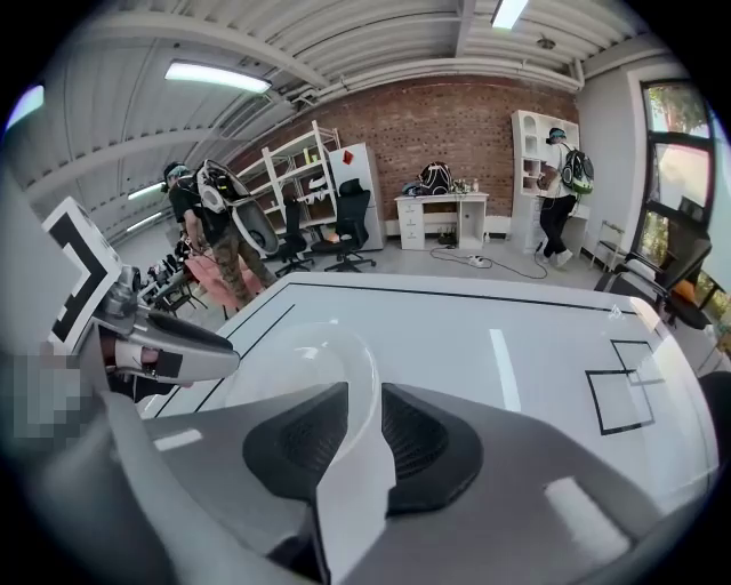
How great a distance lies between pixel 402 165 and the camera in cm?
221.2

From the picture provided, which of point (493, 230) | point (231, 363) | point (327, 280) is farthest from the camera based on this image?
point (493, 230)

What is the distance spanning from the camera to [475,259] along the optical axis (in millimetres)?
1784

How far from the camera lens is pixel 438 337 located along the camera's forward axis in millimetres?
179

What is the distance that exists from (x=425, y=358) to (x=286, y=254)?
2494 millimetres

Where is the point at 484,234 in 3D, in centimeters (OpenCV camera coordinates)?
(163.3, -86.7, 202.6)

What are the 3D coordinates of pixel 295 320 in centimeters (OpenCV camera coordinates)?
(-10.9, 3.5, 25.4)

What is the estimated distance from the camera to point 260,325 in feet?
0.85

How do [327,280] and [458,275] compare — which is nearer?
[327,280]

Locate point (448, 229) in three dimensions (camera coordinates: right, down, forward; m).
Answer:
(1.295, -1.082, 2.466)

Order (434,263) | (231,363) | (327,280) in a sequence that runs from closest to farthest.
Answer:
(231,363)
(327,280)
(434,263)

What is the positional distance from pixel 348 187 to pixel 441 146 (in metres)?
1.53

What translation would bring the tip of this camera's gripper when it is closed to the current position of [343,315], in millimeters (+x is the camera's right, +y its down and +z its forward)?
(-25, -27, 135)

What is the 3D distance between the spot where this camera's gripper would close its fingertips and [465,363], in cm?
11.0

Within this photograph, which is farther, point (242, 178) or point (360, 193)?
point (242, 178)

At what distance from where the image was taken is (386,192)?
8.321 feet

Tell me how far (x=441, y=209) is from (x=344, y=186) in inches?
59.47

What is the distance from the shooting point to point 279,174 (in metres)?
2.66

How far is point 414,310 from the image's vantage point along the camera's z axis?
22.2cm

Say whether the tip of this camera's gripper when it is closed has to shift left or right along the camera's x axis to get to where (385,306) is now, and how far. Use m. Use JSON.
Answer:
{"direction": "right", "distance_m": 0.034}

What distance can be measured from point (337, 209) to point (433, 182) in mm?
1264

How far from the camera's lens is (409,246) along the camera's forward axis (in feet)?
8.06

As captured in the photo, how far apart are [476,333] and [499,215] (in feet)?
10.14

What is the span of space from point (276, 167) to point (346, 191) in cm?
194.6

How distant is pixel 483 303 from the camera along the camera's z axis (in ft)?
0.67
